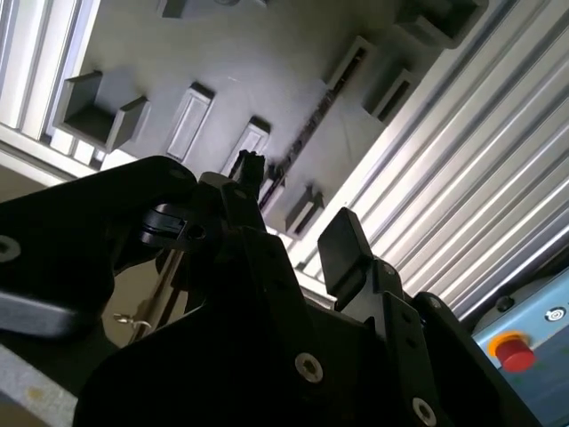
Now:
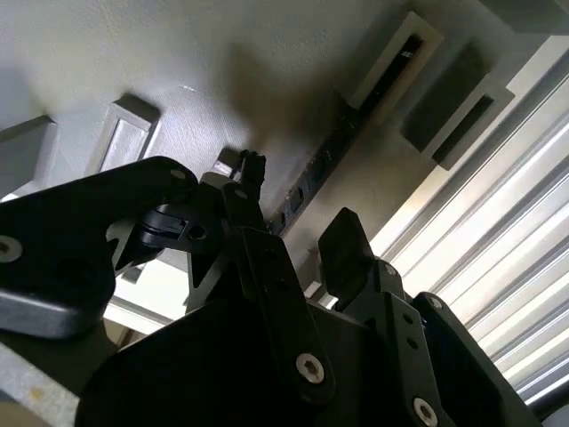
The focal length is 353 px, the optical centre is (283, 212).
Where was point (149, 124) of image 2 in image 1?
[209, 100]
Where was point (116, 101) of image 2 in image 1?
[191, 86]
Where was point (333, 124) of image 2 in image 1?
[319, 100]
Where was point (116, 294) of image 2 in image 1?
hidden
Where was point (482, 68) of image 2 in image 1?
[407, 65]
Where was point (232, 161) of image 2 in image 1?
[257, 124]
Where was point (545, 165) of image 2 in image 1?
[456, 127]
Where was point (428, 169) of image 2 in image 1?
[380, 129]
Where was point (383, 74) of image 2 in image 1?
[345, 69]
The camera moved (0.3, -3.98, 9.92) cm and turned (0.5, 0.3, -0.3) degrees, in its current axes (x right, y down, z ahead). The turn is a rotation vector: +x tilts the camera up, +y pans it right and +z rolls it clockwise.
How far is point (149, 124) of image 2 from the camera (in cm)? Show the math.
Match in image 1: (209, 100)
Lens distortion: small
Without the rotation = (209, 100) rotated by (-0.5, -0.3, 0.3) degrees = (208, 103)
Disparity in x = 208 - 149 = 59 px
Pixels from centre = 208 - 283 = -75 px
Depth = (focal length × move right - pixels from centre × move ahead) / disparity = (353 × 0.3 - (-75) × 9.92) / 59 = (105.9 - (-744)) / 59 = 849.9 / 59 = 14.4 cm
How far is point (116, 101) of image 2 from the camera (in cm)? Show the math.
Match in image 1: (191, 86)
Lens distortion: small
Without the rotation = (191, 86) rotated by (-0.5, -0.3, 0.3) degrees = (190, 89)
Disparity in x = 190 - 116 = 74 px
Pixels from centre = 190 - 283 = -93 px
Depth = (focal length × move right - pixels from centre × move ahead) / disparity = (353 × 0.3 - (-93) × 9.92) / 74 = (105.9 - (-922.56)) / 74 = 1028.46 / 74 = 13.9 cm
